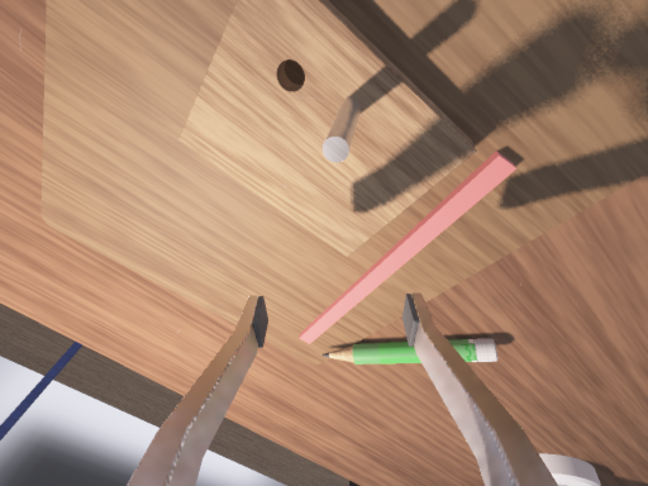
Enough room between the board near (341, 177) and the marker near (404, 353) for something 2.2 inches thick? Yep.
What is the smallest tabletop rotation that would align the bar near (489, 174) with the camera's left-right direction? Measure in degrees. 60 degrees.
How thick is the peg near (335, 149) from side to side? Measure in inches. 0.4 inches.
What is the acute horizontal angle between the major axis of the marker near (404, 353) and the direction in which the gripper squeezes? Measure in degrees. 18 degrees.
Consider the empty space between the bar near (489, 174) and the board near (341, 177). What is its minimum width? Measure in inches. 0.5 inches.
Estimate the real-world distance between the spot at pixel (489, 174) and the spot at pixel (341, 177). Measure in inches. 2.8 inches.
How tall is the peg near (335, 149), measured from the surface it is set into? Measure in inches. 1.7 inches.
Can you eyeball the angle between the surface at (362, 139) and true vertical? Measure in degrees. 90 degrees.
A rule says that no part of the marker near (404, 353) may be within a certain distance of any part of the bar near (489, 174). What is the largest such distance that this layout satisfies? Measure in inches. 0.6 inches.
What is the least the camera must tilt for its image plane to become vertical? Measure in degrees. 49 degrees.
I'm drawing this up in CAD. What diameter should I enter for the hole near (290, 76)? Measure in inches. 0.5 inches.
